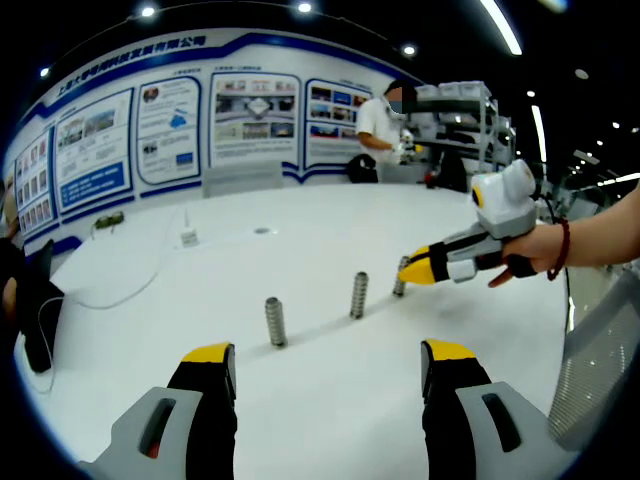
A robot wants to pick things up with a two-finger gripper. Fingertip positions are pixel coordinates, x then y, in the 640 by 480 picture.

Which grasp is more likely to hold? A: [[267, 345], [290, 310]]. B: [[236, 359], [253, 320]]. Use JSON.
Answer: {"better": "A", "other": "misses"}

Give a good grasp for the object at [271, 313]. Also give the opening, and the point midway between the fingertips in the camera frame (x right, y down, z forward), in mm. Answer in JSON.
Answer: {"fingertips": [[255, 342], [293, 309]], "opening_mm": 55, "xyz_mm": [-46, 75, 186]}

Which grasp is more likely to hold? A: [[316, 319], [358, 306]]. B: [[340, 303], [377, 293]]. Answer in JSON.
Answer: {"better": "B", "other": "finger_hits_object"}

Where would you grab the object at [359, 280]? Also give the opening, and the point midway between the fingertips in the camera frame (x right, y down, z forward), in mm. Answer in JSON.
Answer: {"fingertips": [[352, 285], [367, 312]], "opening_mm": 50, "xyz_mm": [39, 58, 228]}

